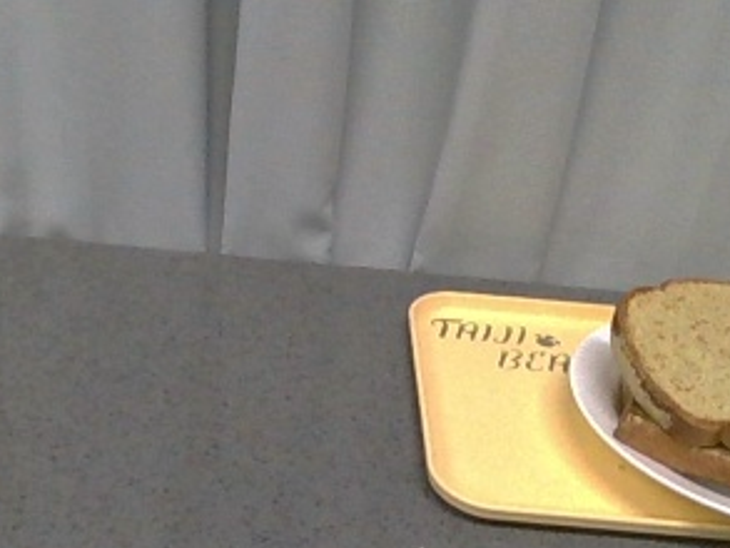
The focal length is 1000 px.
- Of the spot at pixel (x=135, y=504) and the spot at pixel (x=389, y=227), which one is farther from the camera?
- The spot at pixel (x=389, y=227).
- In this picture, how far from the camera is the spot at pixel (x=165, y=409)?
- 57.5 centimeters.
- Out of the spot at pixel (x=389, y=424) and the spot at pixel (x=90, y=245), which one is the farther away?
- The spot at pixel (x=90, y=245).
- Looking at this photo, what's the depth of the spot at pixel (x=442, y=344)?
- 67.3 centimeters.
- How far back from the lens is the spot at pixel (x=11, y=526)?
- 47.1 centimeters.
